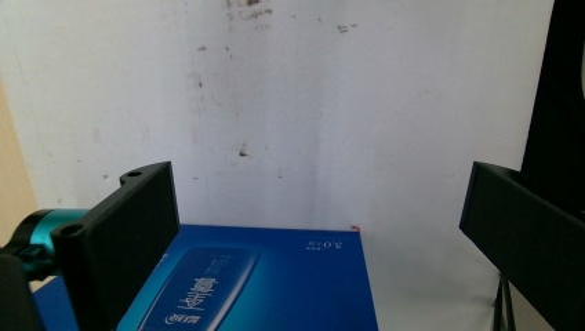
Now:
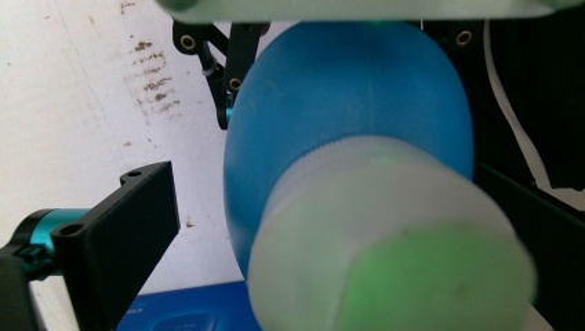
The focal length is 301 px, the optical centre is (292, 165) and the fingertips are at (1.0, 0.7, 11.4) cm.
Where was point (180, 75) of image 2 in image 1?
out of view
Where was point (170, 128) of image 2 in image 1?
[253, 40]
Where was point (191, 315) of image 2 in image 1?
[227, 248]
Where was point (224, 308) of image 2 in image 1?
[268, 248]
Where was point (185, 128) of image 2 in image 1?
[269, 43]
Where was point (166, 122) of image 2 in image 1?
[250, 31]
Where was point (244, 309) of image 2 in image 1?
[293, 255]
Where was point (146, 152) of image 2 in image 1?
[220, 62]
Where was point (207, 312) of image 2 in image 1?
[247, 248]
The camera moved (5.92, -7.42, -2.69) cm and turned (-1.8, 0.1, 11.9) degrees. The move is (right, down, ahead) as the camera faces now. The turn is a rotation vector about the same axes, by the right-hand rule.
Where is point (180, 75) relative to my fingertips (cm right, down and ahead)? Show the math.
Match in image 1: out of view, so can't triangulate
Depth by eye ~ 27.1 cm
Right of the camera ~ -10.2 cm
Down from the camera ~ -8.2 cm
Offset = (right, down, depth) - fingertips = (-10.2, -8.2, 27.1) - (1.0, 0.7, 11.4) = (-11.2, -8.9, 15.7) cm
Would closing now pinch that exact spot? no
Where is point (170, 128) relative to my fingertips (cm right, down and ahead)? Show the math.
Match in image 1: (253, 40)
Lens distortion: small
Corrected for the turn = (253, 40) rotated by (1.8, -0.1, -11.9) degrees = (226, 40)
Shift in y = 40 - 128 = -88 px
Pixels from centre = 40 - 165 = -125 px
Depth = (focal length * move down - pixels from centre * move ahead) / shift = (301 * (-7.42) - (-125) * (-2.69)) / (-88) = (-2233.42 - 336.25) / (-88) = -2569.67 / (-88) = 29.2 cm
Right of the camera ~ -12.0 cm
Down from the camera ~ -3.6 cm
Offset = (right, down, depth) - fingertips = (-12.0, -3.6, 29.2) - (1.0, 0.7, 11.4) = (-13.0, -4.3, 17.8) cm
Would closing now pinch that exact spot? no
